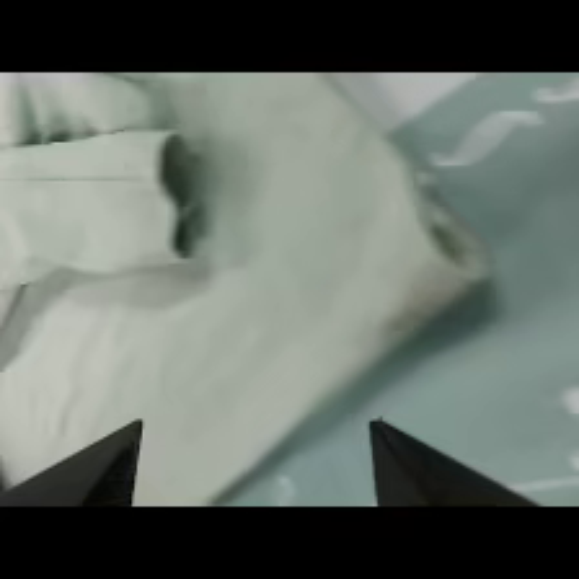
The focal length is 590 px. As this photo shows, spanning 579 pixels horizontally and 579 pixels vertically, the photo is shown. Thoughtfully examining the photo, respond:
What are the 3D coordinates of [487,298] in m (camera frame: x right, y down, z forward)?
(0.082, -0.008, 0.207)

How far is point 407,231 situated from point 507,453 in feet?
0.292

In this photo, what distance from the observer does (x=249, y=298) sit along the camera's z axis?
0.954 feet

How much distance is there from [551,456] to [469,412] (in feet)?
0.100

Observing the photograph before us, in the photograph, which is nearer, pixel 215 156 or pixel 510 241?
pixel 510 241

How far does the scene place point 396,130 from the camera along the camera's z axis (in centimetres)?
21.6

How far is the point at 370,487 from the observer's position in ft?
0.868

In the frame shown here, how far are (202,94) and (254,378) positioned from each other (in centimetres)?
14.0

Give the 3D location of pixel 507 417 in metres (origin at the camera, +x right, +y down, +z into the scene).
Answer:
(0.091, 0.034, 0.212)

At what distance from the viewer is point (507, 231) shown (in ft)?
0.645

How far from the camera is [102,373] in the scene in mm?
408

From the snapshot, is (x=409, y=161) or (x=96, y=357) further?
(x=96, y=357)

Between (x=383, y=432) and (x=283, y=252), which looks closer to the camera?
(x=383, y=432)

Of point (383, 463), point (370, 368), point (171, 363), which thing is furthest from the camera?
point (171, 363)

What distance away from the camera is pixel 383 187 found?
0.224 meters

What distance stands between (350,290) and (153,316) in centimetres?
14.5

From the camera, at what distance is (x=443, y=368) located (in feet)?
0.738

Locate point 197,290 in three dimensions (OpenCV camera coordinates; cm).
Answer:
(-2.9, -1.7, 31.7)

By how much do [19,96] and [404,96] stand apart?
0.278 metres

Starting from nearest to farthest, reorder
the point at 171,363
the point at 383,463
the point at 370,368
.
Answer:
the point at 383,463, the point at 370,368, the point at 171,363

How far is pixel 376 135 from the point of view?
22.1 cm

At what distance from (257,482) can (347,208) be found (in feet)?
0.526

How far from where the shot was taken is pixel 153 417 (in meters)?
0.379
